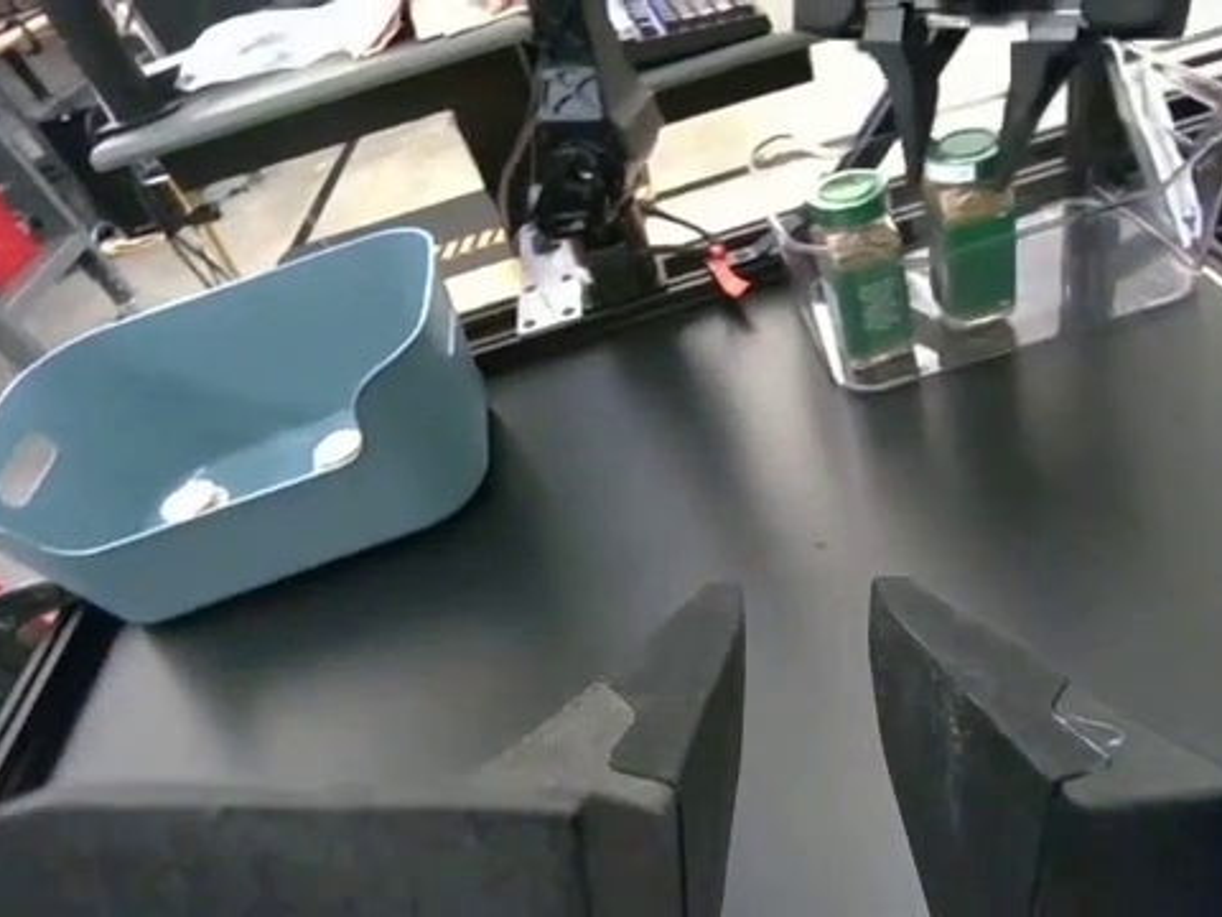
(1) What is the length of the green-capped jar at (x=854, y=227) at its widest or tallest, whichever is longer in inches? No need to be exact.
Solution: roughly 4 inches
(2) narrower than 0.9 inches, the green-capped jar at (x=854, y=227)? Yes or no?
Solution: no
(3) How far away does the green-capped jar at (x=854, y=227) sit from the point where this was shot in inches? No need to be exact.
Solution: roughly 17 inches
